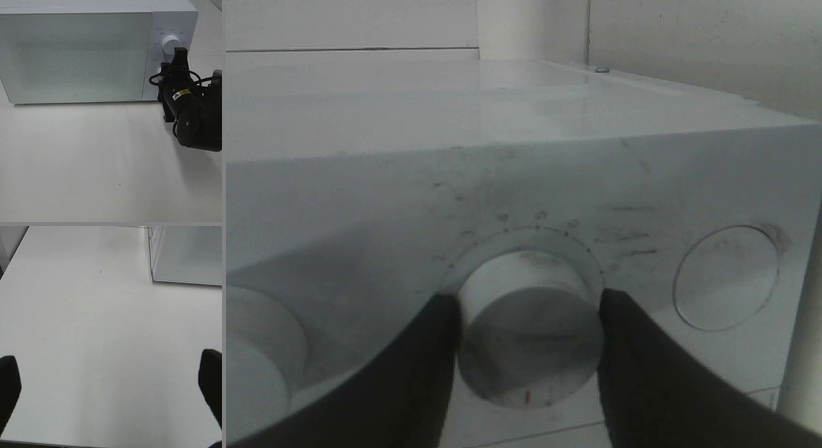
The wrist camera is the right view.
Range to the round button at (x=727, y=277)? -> I'd estimate 14.0 cm.
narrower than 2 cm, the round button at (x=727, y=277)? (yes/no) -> no
